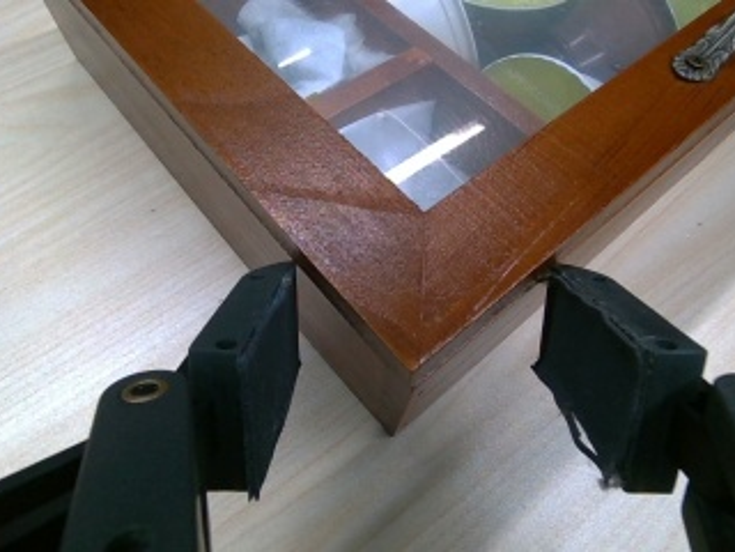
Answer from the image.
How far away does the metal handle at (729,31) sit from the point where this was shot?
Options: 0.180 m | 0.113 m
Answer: 0.113 m
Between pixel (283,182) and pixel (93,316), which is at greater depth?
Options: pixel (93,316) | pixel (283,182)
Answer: pixel (93,316)
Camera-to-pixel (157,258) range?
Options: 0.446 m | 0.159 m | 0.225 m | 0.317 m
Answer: 0.159 m
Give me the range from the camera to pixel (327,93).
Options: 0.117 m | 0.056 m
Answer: 0.117 m
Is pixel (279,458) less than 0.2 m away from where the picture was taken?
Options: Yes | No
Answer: Yes
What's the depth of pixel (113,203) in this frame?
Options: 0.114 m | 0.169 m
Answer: 0.169 m
